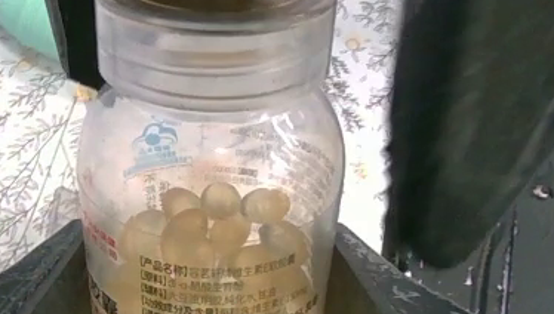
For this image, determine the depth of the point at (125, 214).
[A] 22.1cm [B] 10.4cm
[B]

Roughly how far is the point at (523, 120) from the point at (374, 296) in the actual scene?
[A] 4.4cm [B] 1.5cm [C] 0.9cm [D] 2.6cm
[A]

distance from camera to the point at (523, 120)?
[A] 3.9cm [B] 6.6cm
[B]

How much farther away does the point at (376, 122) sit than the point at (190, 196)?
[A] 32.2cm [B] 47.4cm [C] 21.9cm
[A]

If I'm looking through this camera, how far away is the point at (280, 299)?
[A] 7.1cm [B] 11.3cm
[B]

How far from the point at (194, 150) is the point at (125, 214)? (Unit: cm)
1.7cm.

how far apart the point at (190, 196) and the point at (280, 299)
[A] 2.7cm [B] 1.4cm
[A]

